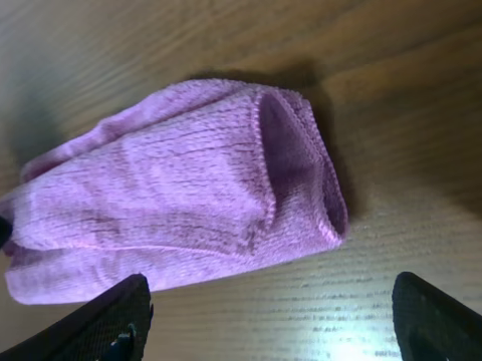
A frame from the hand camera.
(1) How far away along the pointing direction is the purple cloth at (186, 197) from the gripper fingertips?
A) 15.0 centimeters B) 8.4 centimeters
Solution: B) 8.4 centimeters
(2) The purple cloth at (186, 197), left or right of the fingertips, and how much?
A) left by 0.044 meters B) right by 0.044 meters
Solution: A) left by 0.044 meters
